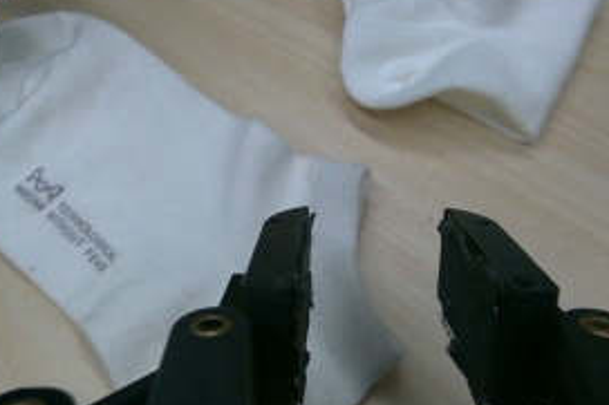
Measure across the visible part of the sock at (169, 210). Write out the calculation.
Real span ≈ 8.4 cm
Edges: (93, 346), (225, 112)
Apparent span = √((225 − 93)² + (346 − 112)²) = 269 px
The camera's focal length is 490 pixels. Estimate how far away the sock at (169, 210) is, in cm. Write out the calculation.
Distance = focal length × real span ÷ apparent span = 490 × 8.4 ÷ 269 = 15.3 cm
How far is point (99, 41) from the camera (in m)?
0.173
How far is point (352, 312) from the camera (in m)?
0.135
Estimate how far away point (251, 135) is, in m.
0.160
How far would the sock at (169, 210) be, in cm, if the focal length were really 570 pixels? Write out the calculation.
Distance = focal length × real span ÷ apparent span = 570 × 8.4 ÷ 269 = 17.8 cm
